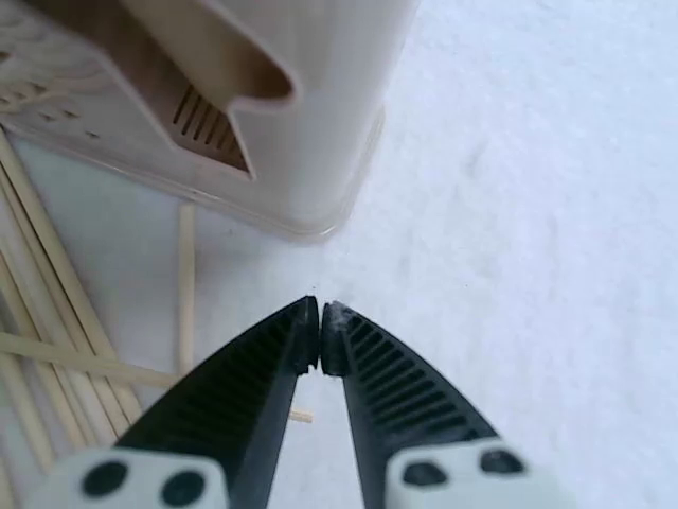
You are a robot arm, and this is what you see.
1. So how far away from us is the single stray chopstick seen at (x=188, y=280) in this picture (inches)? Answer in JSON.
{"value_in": 7.2}
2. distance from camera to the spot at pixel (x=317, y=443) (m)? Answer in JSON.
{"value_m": 0.176}
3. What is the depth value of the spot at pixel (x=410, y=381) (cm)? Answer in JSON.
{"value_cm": 10.1}
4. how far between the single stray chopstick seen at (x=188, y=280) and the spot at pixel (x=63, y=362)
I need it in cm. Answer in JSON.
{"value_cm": 5.2}
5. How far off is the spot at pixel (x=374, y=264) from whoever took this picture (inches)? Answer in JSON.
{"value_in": 7.4}
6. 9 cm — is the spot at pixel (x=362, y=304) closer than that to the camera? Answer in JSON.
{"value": false}
